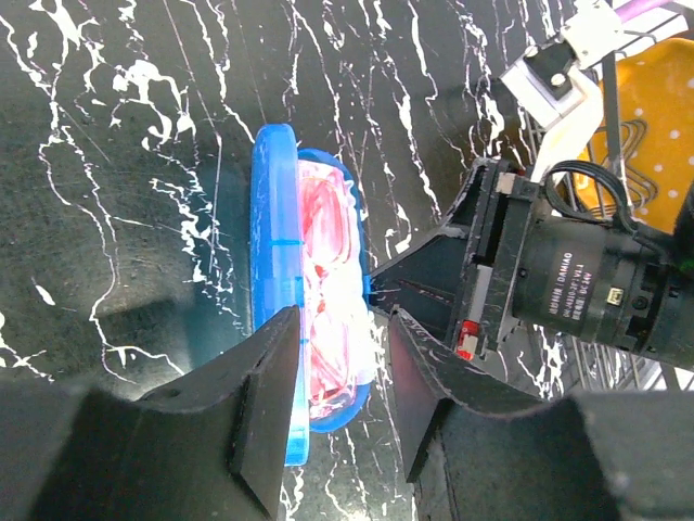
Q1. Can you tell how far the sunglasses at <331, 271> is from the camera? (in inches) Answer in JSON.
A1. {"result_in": 9.5}

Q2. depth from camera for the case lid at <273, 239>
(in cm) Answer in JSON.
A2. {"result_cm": 19.1}

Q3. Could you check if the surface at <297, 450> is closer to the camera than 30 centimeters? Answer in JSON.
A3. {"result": true}

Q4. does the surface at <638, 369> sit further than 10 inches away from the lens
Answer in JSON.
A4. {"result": true}

